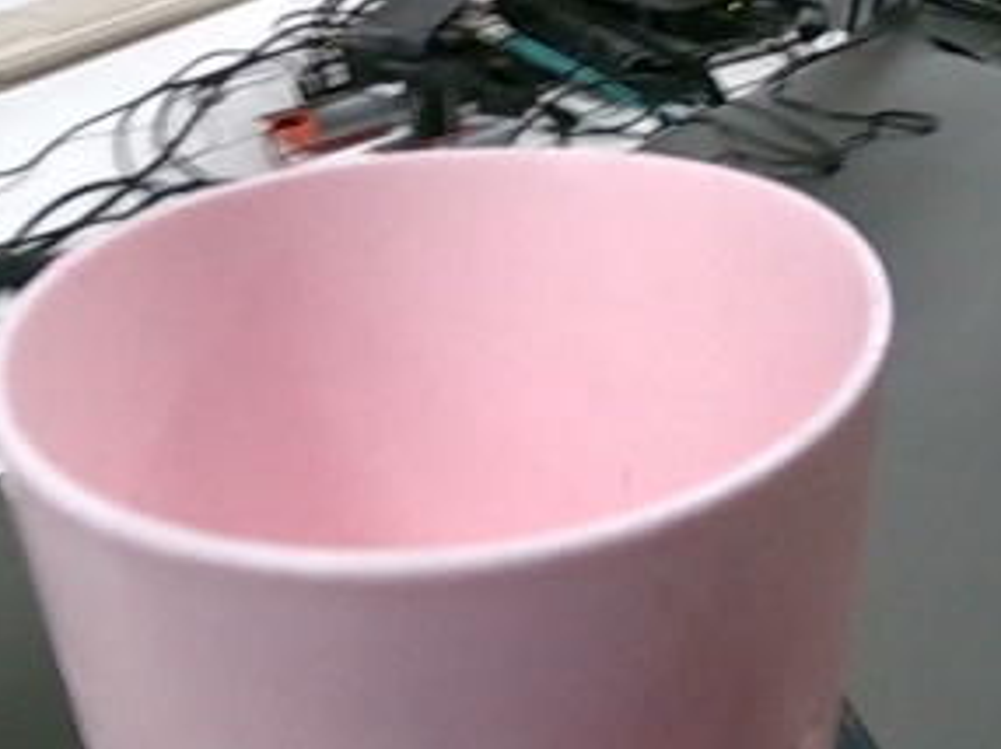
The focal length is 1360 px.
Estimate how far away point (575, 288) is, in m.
0.146
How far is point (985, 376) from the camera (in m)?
0.762
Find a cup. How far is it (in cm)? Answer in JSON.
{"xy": [435, 477], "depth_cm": 15.2}
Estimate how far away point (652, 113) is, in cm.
109.6
